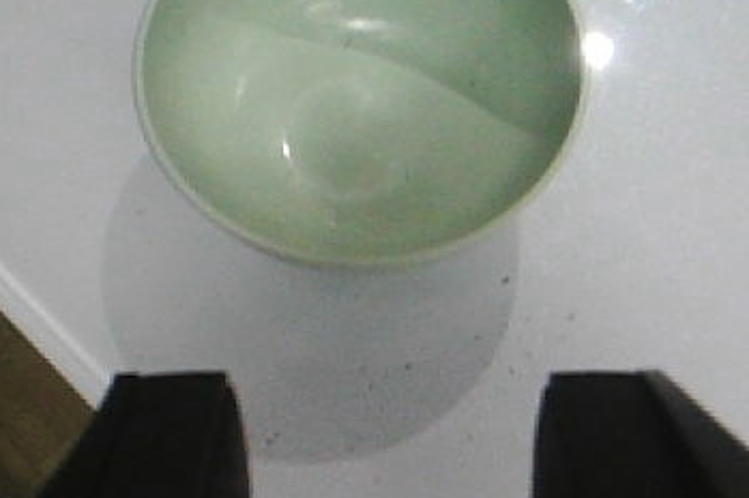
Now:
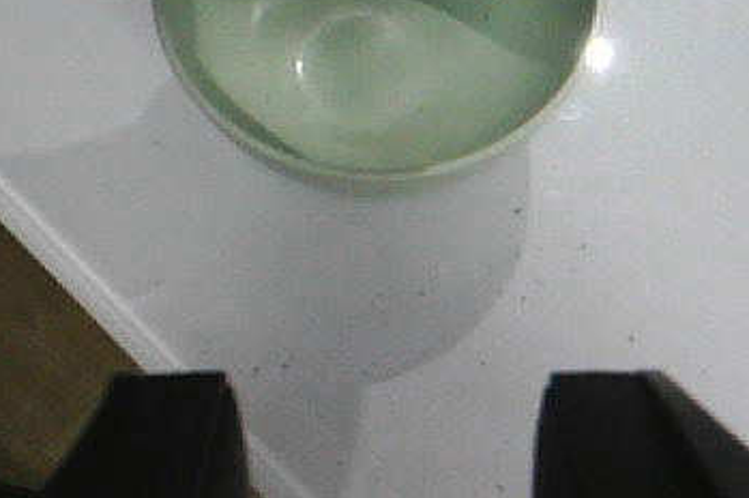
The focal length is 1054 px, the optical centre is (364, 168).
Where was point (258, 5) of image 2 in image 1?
[243, 76]
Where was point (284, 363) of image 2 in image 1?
[270, 440]
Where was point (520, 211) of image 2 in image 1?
[507, 280]
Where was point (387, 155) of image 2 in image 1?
[373, 227]
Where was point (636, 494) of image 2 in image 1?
on the gripper
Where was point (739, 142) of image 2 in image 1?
[725, 208]
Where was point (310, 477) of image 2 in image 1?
out of view
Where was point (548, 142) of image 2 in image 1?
[534, 209]
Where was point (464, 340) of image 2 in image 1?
[451, 414]
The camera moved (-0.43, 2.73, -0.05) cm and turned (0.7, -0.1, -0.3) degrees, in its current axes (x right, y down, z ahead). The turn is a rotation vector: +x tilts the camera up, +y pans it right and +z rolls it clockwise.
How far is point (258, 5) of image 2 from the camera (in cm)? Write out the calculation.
Match in image 1: (243, 76)
Lens distortion: small
With the camera's turn undone = (243, 76) rotated by (-0.7, 0.1, 0.3) degrees = (245, 88)
Disparity in y = 88 - 5 = 83 px
Pixels from centre = 88 - 168 = -80 px
Depth = (focal length * move down - pixels from centre * move ahead) / disparity = (1054 * 2.73 - (-80) * (-0.05)) / 83 = (2877.42 - 4) / 83 = 2873.42 / 83 = 34.6 cm
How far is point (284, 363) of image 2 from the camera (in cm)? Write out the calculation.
Match in image 1: (270, 440)
Lens distortion: small
With the camera's turn undone = (270, 440) rotated by (-0.7, 0.1, 0.3) degrees = (270, 453)
Disparity in y = 453 - 363 = 90 px
Pixels from centre = 453 - 168 = 285 px
Depth = (focal length * move down - pixels from centre * move ahead) / disparity = (1054 * 2.73 - 285 * (-0.05)) / 90 = (2877.42 - (-14.25)) / 90 = 2891.67 / 90 = 32.1 cm
